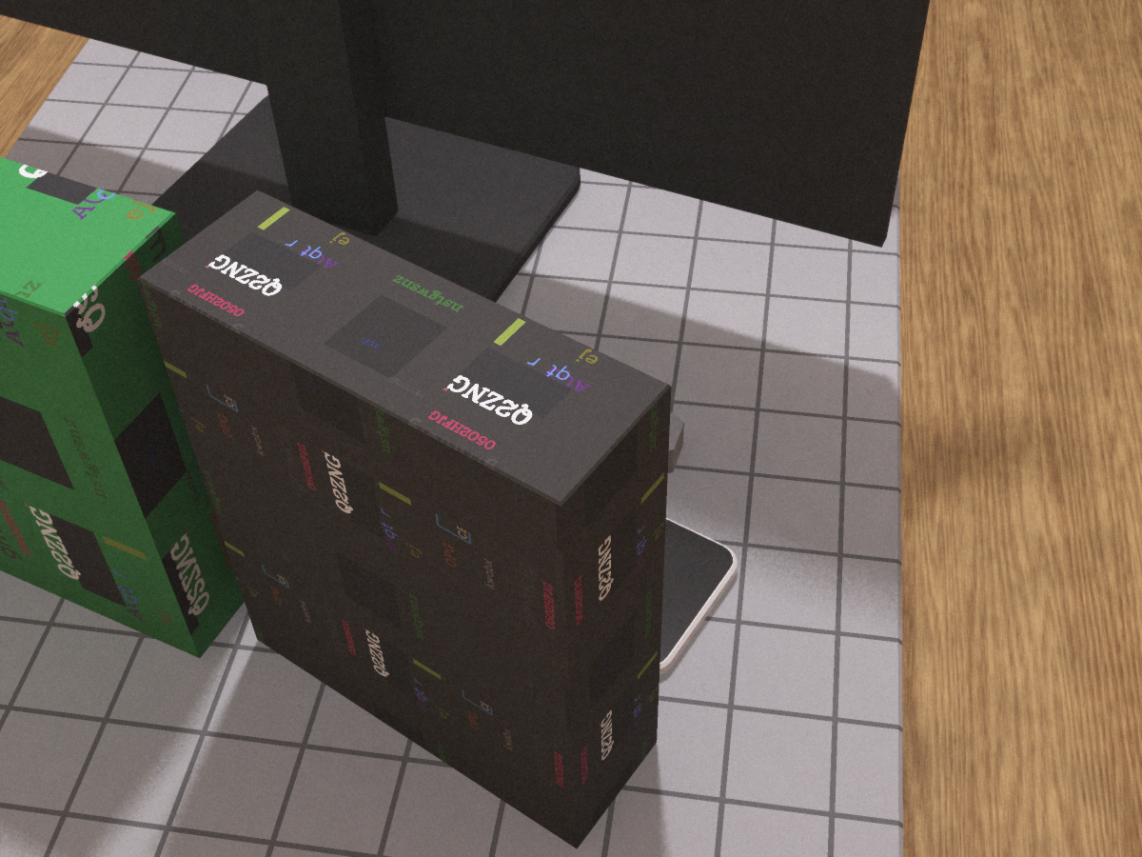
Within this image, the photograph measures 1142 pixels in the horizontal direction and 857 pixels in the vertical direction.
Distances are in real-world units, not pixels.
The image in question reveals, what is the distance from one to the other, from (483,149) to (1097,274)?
1.396m

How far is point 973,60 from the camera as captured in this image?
7.724ft

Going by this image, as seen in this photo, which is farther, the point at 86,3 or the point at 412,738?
the point at 86,3

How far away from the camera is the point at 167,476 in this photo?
0.539 m

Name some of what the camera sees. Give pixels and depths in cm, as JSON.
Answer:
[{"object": "monitor", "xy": [539, 89], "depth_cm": 69.4}]

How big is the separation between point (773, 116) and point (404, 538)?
298 mm

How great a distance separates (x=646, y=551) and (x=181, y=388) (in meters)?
0.174

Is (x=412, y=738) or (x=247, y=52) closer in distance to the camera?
(x=412, y=738)

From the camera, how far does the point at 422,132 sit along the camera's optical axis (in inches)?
33.46

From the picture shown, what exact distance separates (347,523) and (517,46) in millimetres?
303

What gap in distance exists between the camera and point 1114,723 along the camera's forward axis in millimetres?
1491

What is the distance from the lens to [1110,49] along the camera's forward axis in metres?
2.366

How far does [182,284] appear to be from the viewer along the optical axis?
45.5cm

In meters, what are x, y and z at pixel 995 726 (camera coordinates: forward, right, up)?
(1.492, 0.455, -0.319)

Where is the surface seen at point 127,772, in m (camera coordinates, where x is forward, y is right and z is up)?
(0.570, -0.181, -0.141)

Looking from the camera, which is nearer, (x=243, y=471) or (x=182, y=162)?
(x=243, y=471)

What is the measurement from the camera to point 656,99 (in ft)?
2.188

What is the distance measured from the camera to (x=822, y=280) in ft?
2.507
